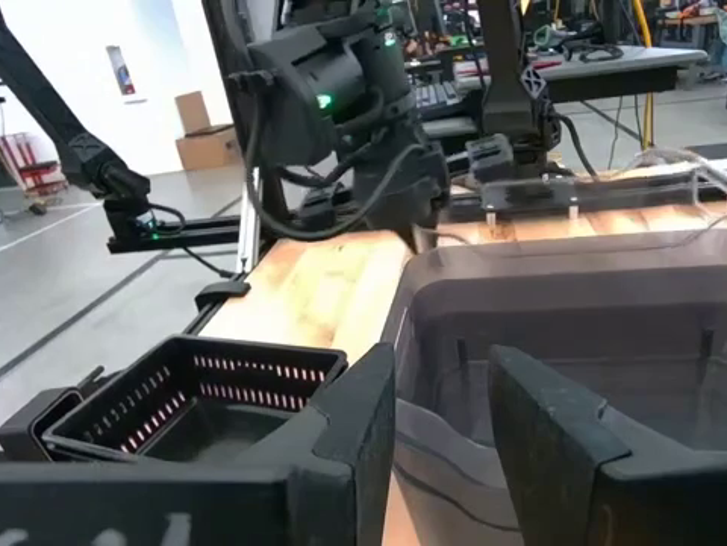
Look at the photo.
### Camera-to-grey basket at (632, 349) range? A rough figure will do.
28 centimetres

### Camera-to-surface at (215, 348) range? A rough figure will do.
37 centimetres

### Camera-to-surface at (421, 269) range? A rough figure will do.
29 centimetres

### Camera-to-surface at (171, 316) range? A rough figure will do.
245 centimetres

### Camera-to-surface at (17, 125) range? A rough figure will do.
441 centimetres

